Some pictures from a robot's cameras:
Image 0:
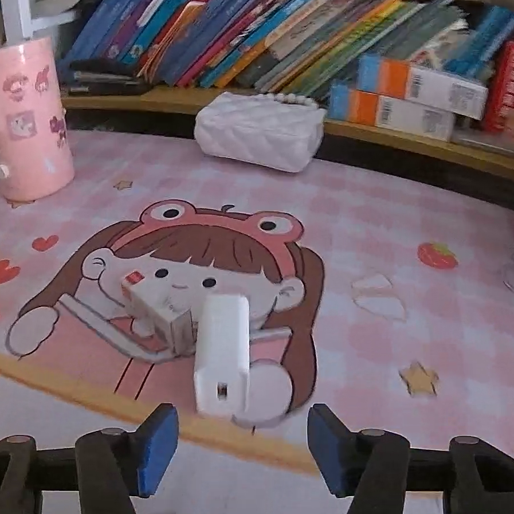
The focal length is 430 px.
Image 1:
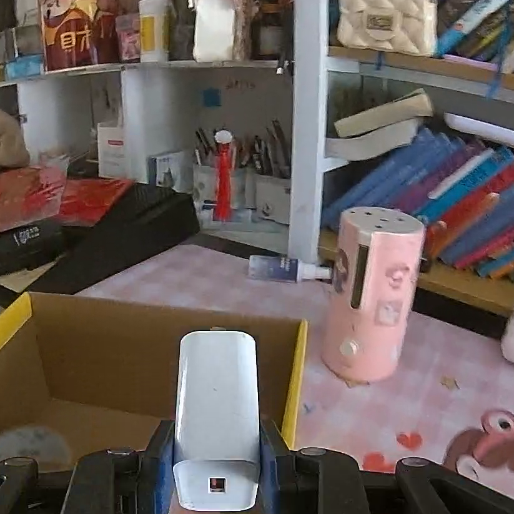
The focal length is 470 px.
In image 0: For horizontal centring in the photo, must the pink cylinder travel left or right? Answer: Right.
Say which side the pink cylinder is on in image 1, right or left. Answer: Right.
